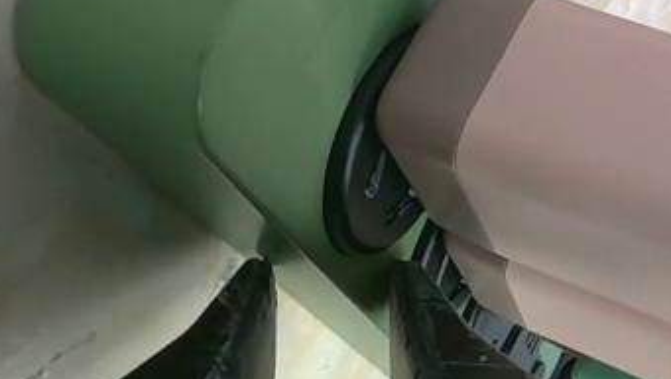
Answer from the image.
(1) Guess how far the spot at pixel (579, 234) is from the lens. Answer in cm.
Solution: Around 10.5 cm.
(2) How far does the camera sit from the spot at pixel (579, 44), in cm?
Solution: Around 10.2 cm.
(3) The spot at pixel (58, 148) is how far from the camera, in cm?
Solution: Around 11.2 cm.
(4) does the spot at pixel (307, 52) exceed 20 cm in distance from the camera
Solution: No.
